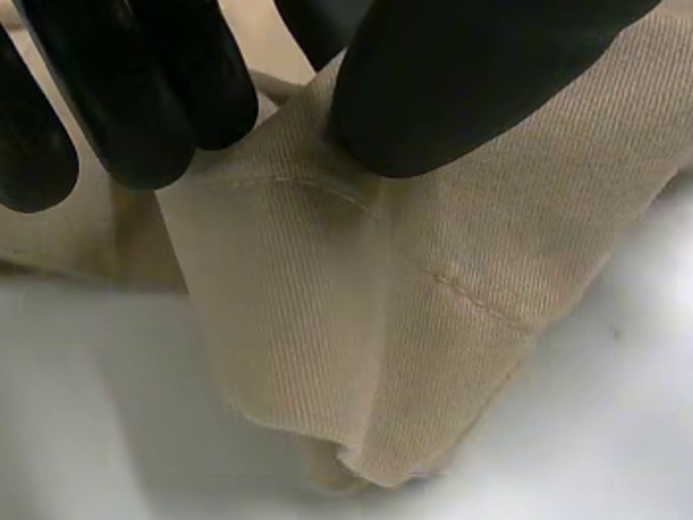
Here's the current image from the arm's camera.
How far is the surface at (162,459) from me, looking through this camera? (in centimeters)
Looks like 26.6 centimeters.
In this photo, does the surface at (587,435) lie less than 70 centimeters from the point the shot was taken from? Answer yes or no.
yes
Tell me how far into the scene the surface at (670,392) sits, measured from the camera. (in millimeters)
The camera is 314 millimeters from the surface at (670,392).
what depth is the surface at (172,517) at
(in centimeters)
Looks like 25.4 centimeters.
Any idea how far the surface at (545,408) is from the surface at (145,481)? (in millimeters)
Roughly 147 millimeters.
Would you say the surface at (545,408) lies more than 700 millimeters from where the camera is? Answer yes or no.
no
